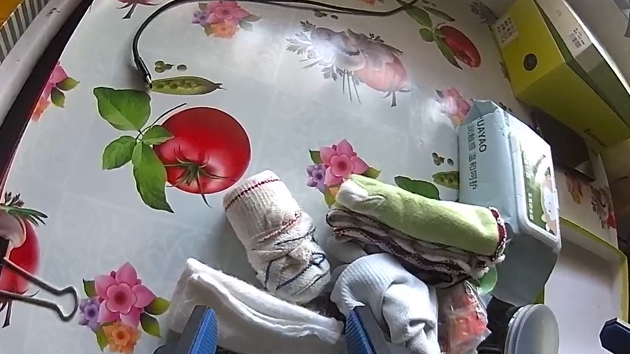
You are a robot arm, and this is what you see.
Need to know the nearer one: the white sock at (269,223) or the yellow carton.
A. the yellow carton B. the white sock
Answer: B
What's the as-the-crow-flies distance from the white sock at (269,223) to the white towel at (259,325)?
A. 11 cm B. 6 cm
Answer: B
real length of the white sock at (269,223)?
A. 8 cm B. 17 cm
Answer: A
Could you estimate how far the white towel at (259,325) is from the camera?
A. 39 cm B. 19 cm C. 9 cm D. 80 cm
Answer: B
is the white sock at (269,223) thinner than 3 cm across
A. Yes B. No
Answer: B
